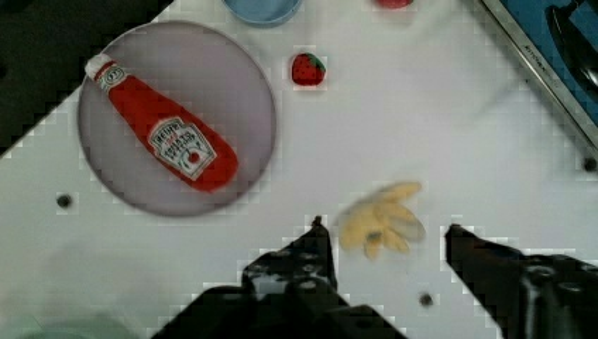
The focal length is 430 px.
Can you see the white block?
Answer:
no
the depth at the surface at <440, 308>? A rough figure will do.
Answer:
586 mm
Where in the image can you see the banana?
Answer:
<381, 219>
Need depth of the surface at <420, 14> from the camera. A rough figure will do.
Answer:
593 mm
